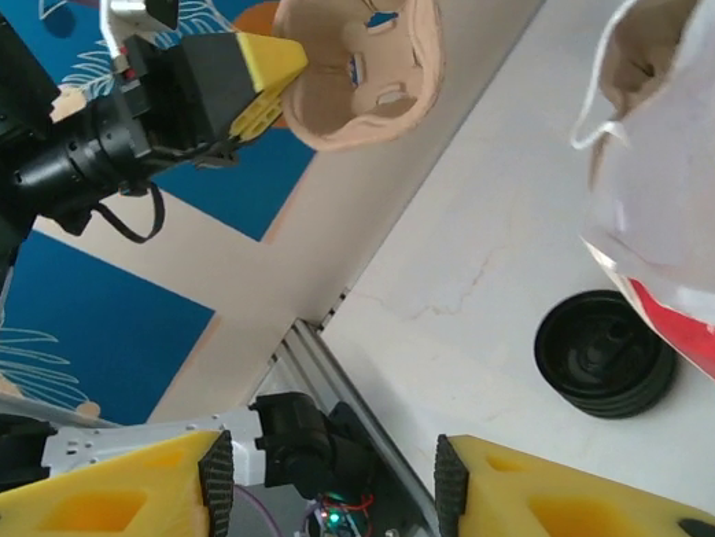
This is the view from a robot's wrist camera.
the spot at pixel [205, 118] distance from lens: 300 mm
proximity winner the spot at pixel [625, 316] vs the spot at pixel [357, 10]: the spot at pixel [357, 10]
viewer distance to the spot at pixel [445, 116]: 840 mm
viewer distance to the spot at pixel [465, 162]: 716 mm
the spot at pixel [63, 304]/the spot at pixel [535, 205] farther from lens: the spot at pixel [63, 304]
